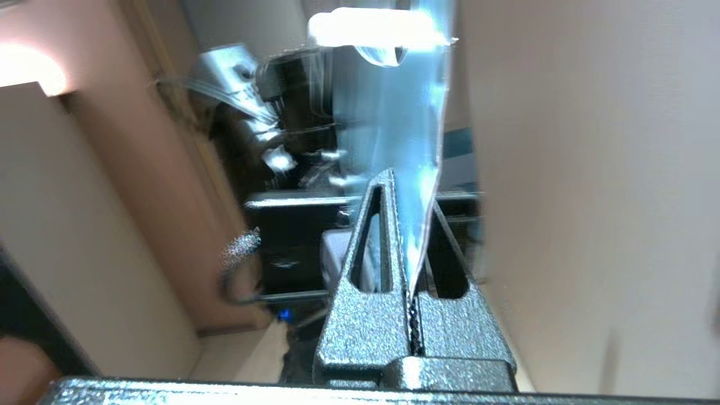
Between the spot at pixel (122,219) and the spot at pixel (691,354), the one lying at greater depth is the spot at pixel (122,219).
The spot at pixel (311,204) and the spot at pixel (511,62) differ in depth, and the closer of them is the spot at pixel (311,204).
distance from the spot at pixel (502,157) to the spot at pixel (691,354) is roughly 575 mm
